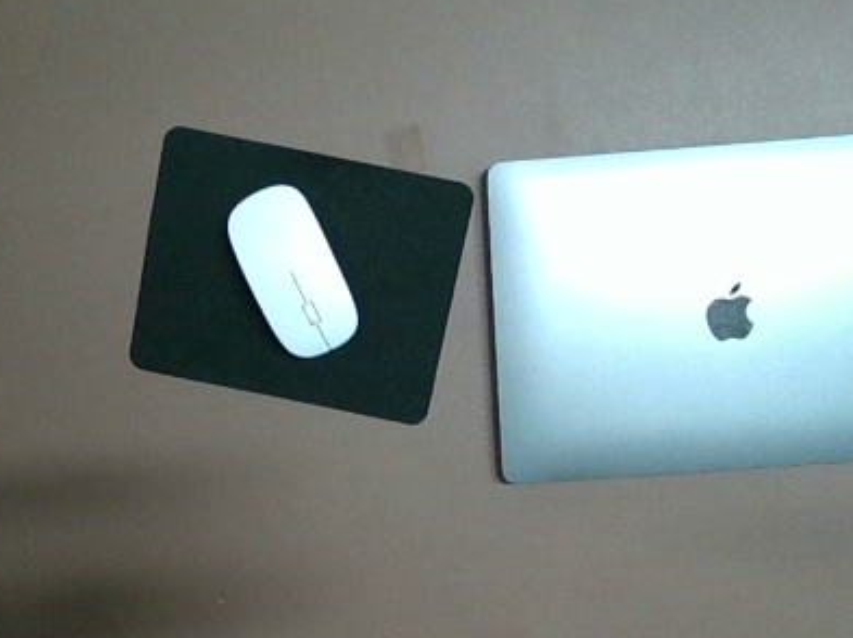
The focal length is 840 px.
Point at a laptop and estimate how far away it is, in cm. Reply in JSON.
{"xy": [736, 304], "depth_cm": 54.4}
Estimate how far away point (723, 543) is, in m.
0.58
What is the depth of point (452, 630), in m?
0.59
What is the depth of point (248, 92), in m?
0.54
